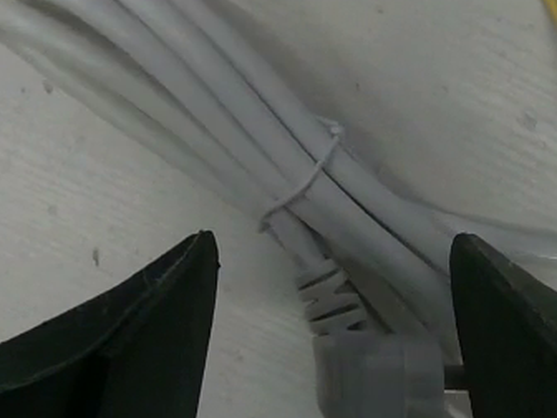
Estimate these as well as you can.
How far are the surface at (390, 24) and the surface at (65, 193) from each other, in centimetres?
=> roughly 10 cm
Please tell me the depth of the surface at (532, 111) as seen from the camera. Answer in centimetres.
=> It's roughly 16 cm from the lens.
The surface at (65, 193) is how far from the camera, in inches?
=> The surface at (65, 193) sits about 8 in away.
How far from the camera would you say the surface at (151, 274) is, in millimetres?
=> The depth is 118 mm.
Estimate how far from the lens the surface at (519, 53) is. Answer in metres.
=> Depth: 0.16 m.
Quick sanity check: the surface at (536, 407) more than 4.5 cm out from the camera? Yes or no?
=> yes
